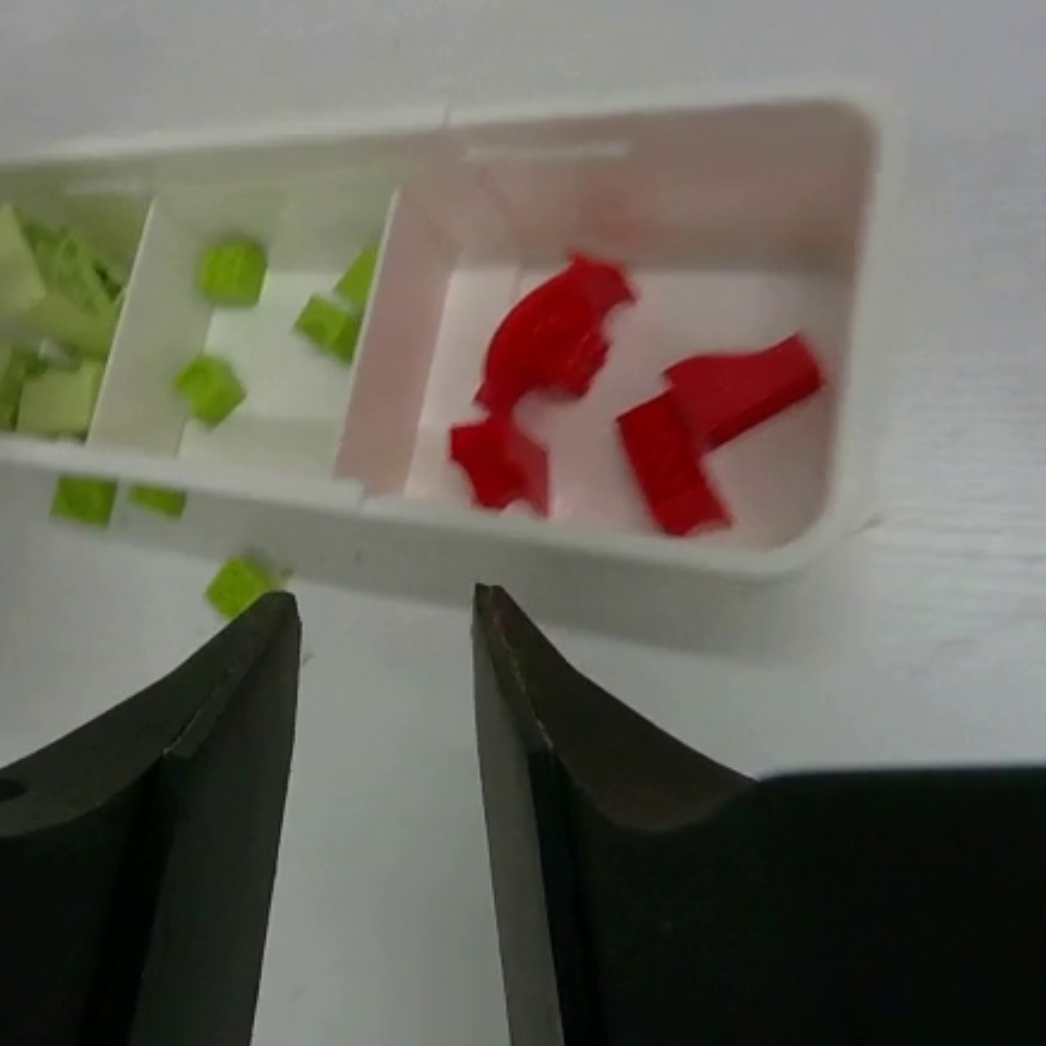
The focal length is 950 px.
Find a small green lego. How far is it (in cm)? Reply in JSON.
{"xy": [212, 385], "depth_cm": 29.7}
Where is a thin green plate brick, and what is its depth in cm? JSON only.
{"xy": [85, 497], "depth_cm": 32.1}
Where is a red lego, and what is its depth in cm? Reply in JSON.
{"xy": [505, 466], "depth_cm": 23.3}
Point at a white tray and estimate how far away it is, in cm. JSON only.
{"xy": [740, 205], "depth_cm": 22.3}
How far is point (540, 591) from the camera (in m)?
0.249
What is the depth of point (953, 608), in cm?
20.5
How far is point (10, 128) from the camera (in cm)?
40.6
